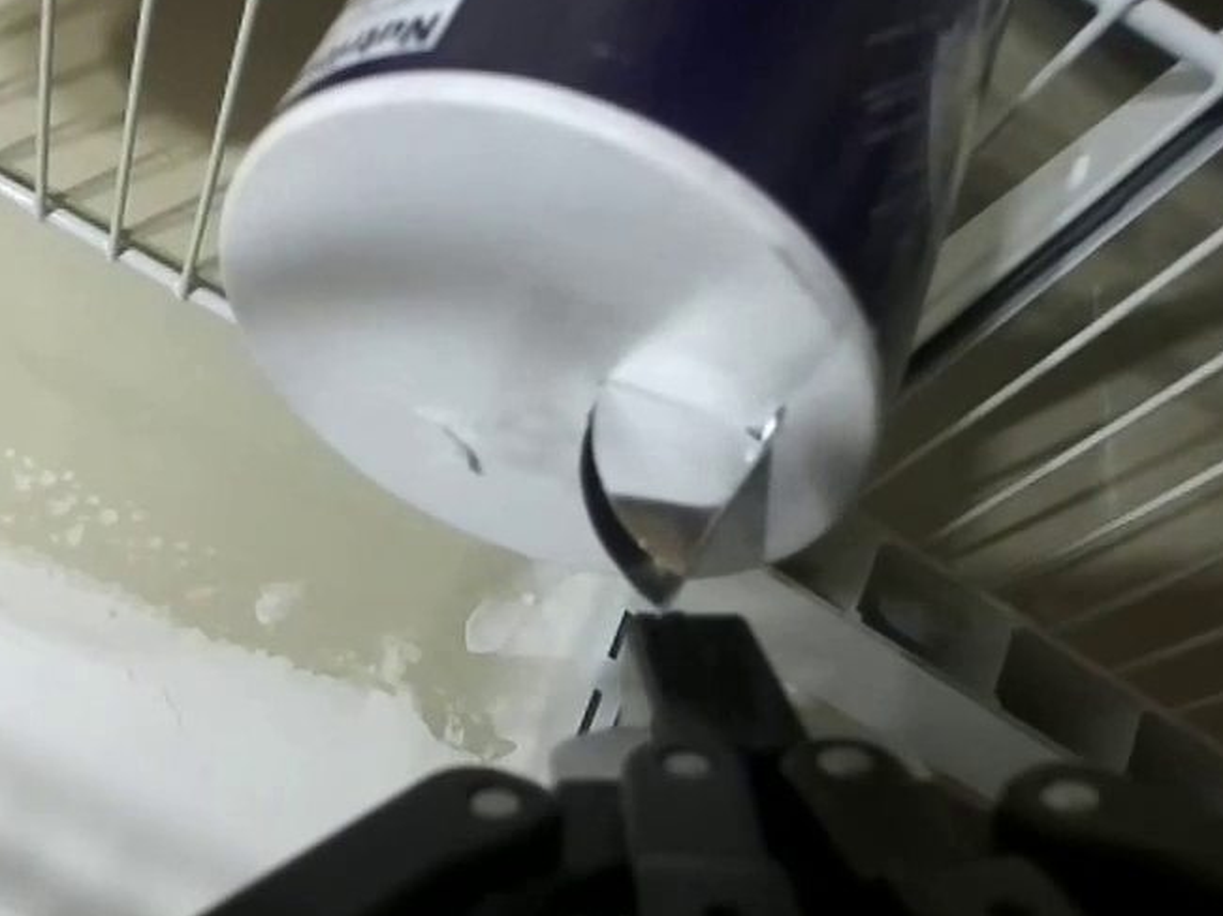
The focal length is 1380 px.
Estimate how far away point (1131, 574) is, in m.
0.369
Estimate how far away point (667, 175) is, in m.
0.136
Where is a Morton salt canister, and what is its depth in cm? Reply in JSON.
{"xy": [599, 170], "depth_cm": 13.9}
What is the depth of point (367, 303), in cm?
17.1
